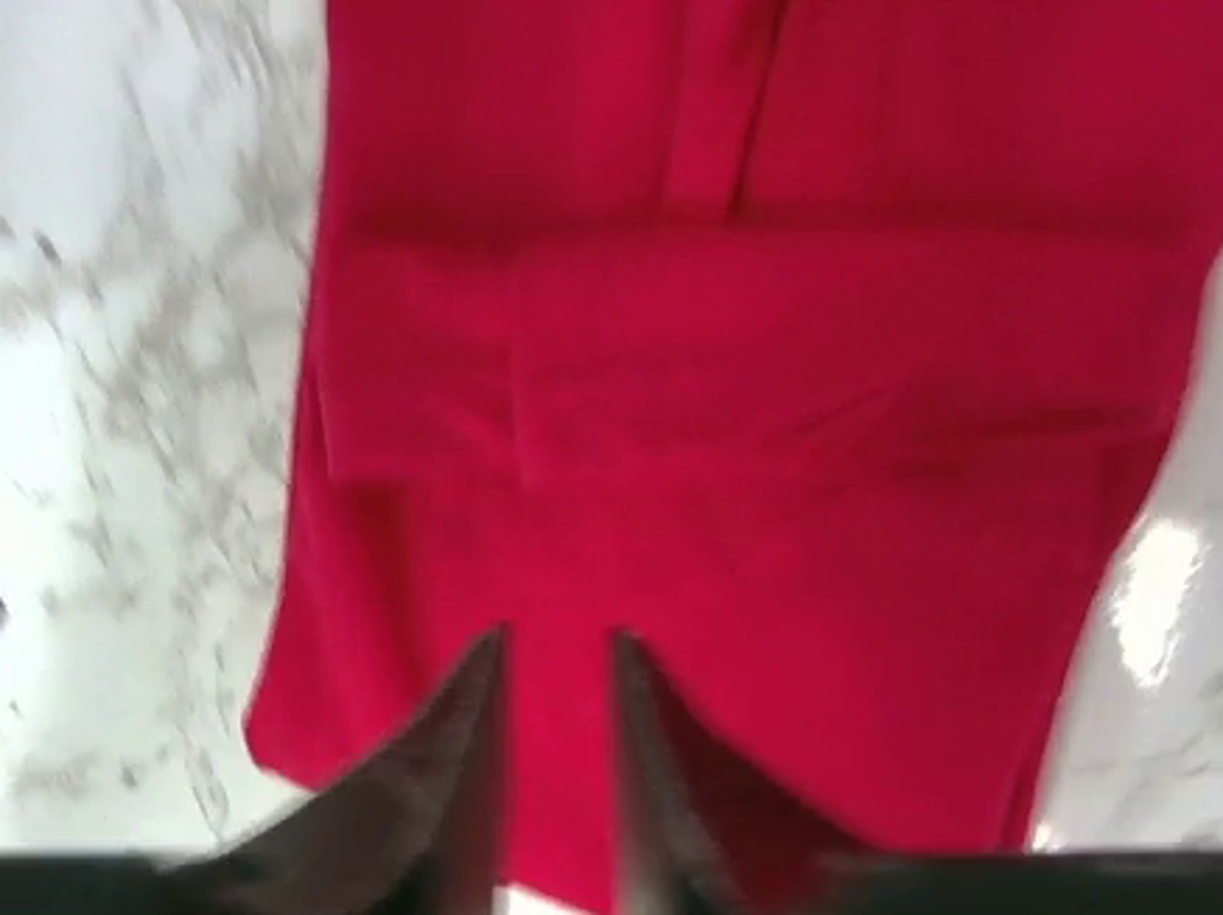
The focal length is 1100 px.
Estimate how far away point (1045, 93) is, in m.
0.189
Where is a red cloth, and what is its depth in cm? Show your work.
Location: (785, 186)
Edge pixels: (312, 313), (1181, 391)
Apparent size = sqrt((1181 - 312)^2 + (391 - 313)^2) = 872 px
Actual size: about 16.8 cm
Distance from the camera = focal length * actual size / apparent size = 1100 * 16.8 / 872 = 21.2 cm
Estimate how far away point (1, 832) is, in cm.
33.7
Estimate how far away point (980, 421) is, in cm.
19.5
